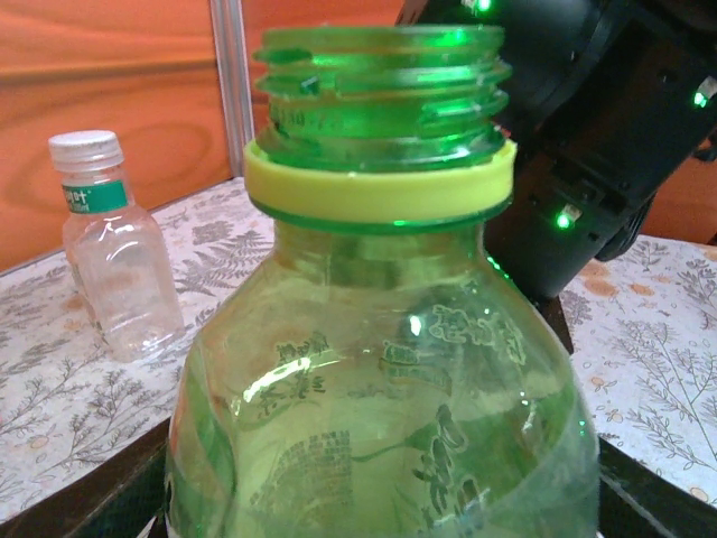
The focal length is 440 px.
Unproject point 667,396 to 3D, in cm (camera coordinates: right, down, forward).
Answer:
(21.0, 8.8, 29.6)

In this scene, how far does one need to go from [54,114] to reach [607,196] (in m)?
0.593

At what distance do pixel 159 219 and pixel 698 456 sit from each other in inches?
23.67

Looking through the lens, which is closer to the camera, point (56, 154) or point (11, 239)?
point (56, 154)

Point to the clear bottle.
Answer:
(118, 251)

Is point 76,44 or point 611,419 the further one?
point 76,44

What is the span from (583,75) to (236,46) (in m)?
0.690

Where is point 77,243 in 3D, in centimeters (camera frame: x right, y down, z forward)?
(-18.8, -1.6, 29.0)

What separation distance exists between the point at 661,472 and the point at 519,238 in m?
0.176

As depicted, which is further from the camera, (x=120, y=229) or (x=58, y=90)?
(x=58, y=90)

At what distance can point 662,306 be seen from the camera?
1.292 ft

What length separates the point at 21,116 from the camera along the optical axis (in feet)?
1.579

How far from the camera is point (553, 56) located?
0.139 m

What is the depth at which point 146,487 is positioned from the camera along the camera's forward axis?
0.066 meters

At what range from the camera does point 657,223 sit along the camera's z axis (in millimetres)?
567

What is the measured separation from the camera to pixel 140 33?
58.4 centimetres

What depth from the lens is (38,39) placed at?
0.480 metres

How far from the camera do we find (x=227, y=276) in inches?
17.63
